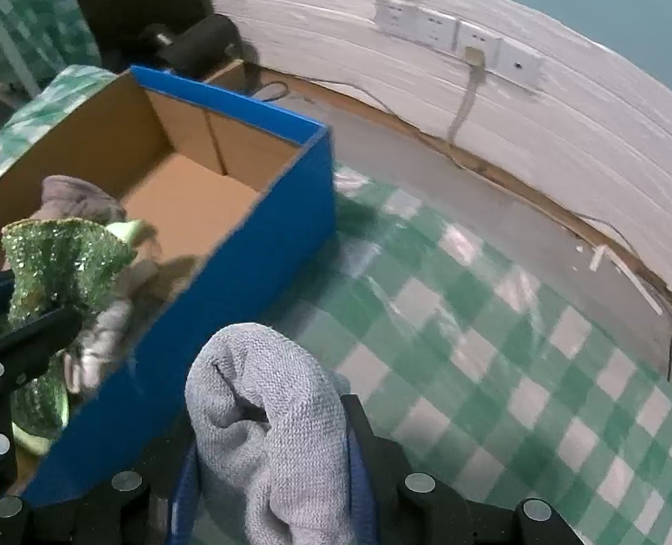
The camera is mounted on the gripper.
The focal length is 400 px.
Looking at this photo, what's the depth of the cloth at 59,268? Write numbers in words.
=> One hundred twenty-four millimetres.
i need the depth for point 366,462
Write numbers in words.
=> Eighty-one millimetres.
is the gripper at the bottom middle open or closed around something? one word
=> closed
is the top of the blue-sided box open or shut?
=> the top of the box is open.
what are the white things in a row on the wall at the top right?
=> they're electrical wall sockets.
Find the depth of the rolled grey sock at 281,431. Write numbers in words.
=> Eighty-four millimetres.
